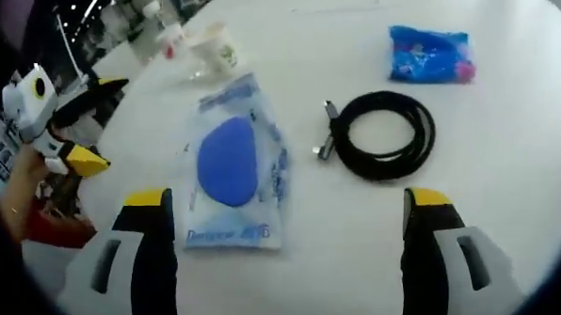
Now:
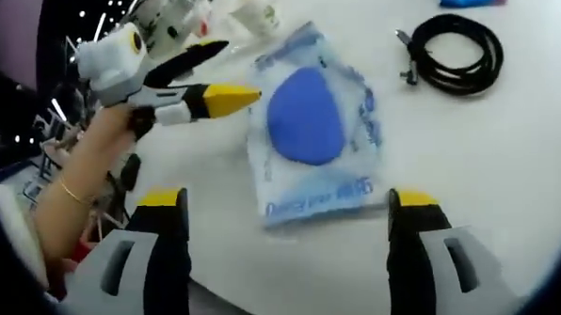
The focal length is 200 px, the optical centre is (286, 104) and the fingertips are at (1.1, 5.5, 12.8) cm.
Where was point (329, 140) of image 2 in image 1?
[242, 187]
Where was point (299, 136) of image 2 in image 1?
[220, 179]
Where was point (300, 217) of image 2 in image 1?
[211, 246]
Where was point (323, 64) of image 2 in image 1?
[253, 117]
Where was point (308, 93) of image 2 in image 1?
[234, 141]
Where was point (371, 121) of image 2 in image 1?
[279, 178]
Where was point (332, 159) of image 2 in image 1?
[242, 204]
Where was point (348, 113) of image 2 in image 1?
[265, 166]
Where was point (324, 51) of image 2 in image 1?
[256, 105]
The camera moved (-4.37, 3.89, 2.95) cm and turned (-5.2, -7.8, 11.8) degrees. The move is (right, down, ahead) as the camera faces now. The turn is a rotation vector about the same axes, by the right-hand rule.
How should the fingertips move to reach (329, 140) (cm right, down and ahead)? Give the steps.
Same point in image 1: (242, 187)
Lens distortion: too large to triangulate
Depth ≈ 16.2 cm
Right of the camera = (x − centre x) × depth ÷ focal length = (329 − 286) × 16.2 ÷ 200 = 3.5 cm
Down from the camera = (y − centre y) × depth ÷ focal length = (140 − 104) × 16.2 ÷ 200 = 2.9 cm
Offset = (right, down, depth) − fingertips = (3.5, 2.9, 16.2) − (1.1, 5.5, 12.8) = (2.4, -2.6, 3.4) cm
Between the fingers? no
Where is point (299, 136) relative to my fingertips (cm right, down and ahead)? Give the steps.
Same point in image 1: (220, 179)
Lens distortion: too large to triangulate
Depth ≈ 17.7 cm
Right of the camera = (x − centre x) × depth ÷ focal length = (299 − 286) × 17.7 ÷ 200 = 1.2 cm
Down from the camera = (y − centre y) × depth ÷ focal length = (136 − 104) × 17.7 ÷ 200 = 2.8 cm
Offset = (right, down, depth) − fingertips = (1.2, 2.8, 17.7) − (1.1, 5.5, 12.8) = (0.1, -2.7, 4.9) cm
Between the fingers? no
